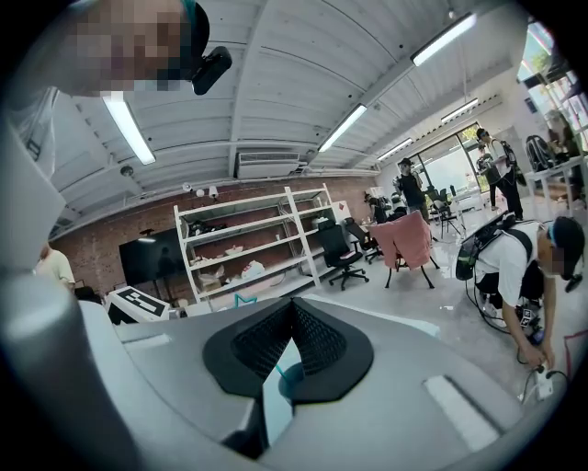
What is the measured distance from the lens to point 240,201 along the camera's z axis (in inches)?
87.30

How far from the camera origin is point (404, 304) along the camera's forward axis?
1.093 m

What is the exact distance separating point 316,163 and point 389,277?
3453 millimetres

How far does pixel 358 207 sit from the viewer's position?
4.398 m

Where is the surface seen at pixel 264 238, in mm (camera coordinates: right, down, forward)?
(-625, 124, 2829)

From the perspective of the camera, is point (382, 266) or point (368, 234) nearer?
point (382, 266)

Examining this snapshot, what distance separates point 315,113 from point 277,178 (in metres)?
1.654

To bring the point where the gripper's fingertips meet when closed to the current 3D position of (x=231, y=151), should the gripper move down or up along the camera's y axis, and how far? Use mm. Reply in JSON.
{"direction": "up", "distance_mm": 1416}

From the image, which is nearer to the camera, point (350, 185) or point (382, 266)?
point (382, 266)

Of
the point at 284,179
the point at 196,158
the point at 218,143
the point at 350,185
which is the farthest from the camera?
the point at 350,185

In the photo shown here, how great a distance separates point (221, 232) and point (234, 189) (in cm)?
127.2

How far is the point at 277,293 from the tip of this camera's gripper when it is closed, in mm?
2335

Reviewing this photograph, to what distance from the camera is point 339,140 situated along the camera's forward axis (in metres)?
2.854

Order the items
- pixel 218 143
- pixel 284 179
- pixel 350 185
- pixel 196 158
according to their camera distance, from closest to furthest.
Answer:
pixel 218 143 → pixel 196 158 → pixel 284 179 → pixel 350 185

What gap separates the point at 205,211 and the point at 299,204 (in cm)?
210.6

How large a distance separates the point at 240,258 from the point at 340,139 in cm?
342.4

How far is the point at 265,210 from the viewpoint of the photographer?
2.990 metres

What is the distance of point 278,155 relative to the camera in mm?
2530

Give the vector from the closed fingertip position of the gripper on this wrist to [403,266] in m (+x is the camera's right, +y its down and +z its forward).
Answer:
(1.267, 0.334, 1.226)

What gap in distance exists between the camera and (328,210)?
310.6 cm

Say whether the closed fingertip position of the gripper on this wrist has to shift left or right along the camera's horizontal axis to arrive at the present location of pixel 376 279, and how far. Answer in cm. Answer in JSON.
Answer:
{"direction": "right", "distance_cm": 125.2}

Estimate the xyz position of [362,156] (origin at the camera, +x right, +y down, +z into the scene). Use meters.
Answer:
(2.123, -2.365, 3.758)

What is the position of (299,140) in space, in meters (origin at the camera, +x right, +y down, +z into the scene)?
(0.098, -1.900, 2.545)

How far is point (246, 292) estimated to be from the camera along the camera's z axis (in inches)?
95.78

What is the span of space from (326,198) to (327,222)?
1.078 m

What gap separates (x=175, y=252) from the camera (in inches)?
71.41

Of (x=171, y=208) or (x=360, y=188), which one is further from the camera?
(x=360, y=188)
